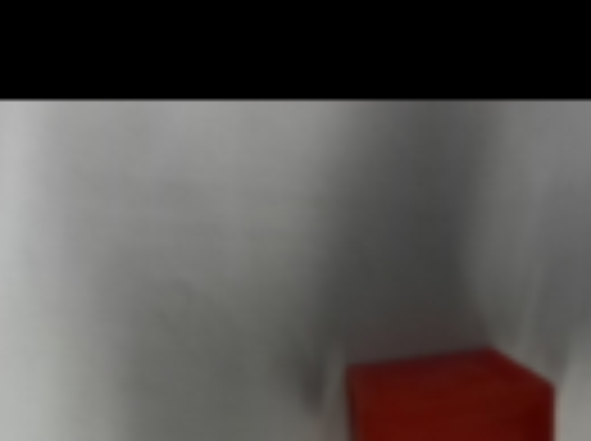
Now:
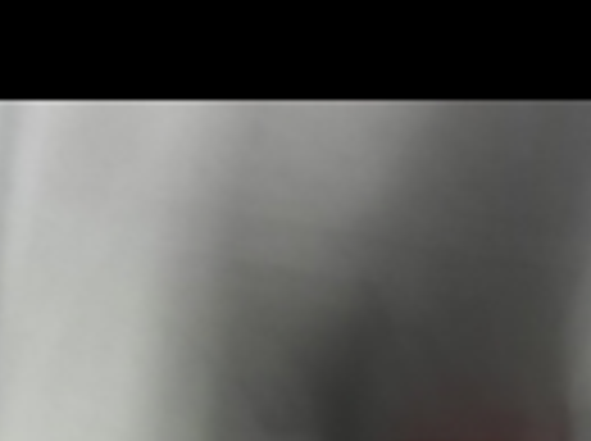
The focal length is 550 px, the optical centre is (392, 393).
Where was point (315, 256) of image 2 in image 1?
[312, 217]
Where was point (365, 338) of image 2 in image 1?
[359, 283]
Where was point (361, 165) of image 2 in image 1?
[343, 138]
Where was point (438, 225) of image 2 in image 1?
[411, 182]
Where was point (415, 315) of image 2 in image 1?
[399, 260]
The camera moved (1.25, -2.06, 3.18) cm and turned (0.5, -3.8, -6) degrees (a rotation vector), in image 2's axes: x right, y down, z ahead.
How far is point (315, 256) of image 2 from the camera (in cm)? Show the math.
Same point in image 1: (312, 217)
Lens distortion: small
Without the rotation = (312, 217) rotated by (-0.5, 3.8, 6) degrees = (367, 218)
Parallax in x = 367 - 315 = 52 px
Pixels from centre = 367 - 392 = -25 px
Depth = (focal length × move right - pixels from centre × move ahead) / parallax = (550 × 1.25 - (-25) × 3.18) / 52 = (687.5 - (-79.5)) / 52 = 767 / 52 = 14.8 cm
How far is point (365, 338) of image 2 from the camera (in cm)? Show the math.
Same point in image 1: (359, 283)
Lens distortion: small
Without the rotation = (359, 283) rotated by (-0.5, 3.8, 6) degrees = (407, 287)
Parallax in y = 287 - 338 = -51 px
Pixels from centre = 287 - 393 = -106 px
Depth = (focal length × move down - pixels from centre × move ahead) / parallax = (550 × (-2.06) - (-106) × 3.18) / (-51) = (-1133 - (-337.08)) / (-51) = -795.92 / (-51) = 15.6 cm
